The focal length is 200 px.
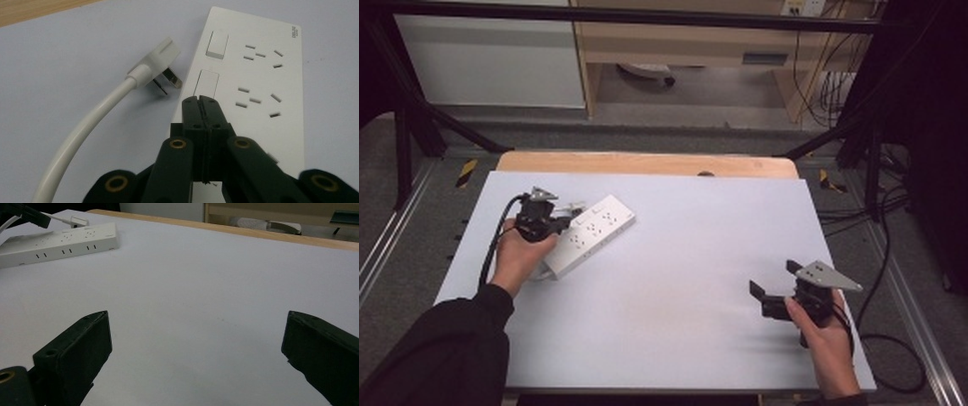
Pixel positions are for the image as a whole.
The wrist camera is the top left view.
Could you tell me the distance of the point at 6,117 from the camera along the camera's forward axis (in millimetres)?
149

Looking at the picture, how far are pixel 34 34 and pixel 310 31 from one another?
0.934ft

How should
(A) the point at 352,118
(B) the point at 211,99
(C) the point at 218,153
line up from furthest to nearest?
(A) the point at 352,118
(B) the point at 211,99
(C) the point at 218,153

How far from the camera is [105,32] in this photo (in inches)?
7.71

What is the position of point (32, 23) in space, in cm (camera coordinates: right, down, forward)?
(-15.0, -8.0, 19.7)

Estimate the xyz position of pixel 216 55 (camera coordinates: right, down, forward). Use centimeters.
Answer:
(2.9, -3.6, 15.2)

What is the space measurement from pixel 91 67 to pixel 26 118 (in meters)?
0.06

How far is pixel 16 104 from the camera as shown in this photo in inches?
6.06

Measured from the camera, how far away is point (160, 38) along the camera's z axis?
194 mm

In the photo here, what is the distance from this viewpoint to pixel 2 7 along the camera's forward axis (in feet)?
0.78

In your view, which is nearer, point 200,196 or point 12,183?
point 200,196

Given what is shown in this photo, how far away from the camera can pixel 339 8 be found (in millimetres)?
231

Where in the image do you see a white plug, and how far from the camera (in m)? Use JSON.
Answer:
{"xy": [160, 64], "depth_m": 0.133}

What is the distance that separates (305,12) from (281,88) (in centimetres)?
14.4

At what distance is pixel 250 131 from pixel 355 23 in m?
0.21

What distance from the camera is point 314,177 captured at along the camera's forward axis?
58mm

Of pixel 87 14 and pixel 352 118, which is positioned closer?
pixel 352 118

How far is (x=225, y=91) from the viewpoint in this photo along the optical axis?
139 mm
